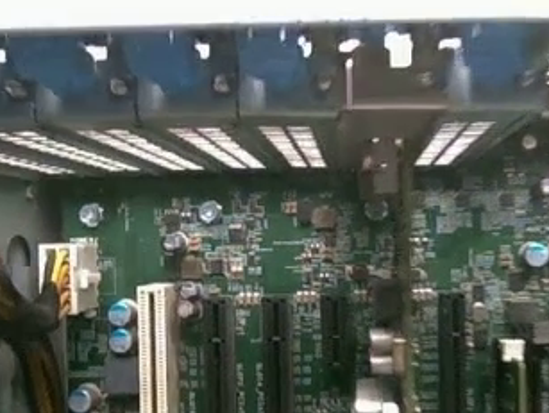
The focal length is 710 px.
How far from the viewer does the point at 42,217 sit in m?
0.259

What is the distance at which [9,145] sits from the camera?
18.1 centimetres

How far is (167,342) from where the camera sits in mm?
243

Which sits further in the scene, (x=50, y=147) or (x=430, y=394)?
(x=430, y=394)

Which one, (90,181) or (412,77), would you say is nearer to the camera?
(412,77)

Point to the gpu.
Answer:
(387, 345)

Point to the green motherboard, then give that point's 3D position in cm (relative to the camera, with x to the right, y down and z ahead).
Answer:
[258,254], at (-0.5, 1.7, 25.2)

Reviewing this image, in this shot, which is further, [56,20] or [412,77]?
[412,77]

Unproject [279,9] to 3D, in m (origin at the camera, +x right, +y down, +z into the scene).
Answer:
(0.001, -0.028, 0.102)

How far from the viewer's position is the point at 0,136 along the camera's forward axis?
0.555ft

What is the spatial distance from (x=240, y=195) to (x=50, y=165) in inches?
2.47

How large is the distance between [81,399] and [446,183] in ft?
0.482

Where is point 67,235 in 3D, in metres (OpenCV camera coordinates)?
(-0.072, 0.011, 0.260)

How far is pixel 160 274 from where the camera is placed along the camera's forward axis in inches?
10.07

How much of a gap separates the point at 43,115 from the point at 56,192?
4.57 inches

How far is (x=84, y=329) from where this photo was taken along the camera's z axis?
25.8cm

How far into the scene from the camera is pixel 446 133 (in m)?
0.170

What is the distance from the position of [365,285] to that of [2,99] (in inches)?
5.42

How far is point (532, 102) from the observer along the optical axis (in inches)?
5.48
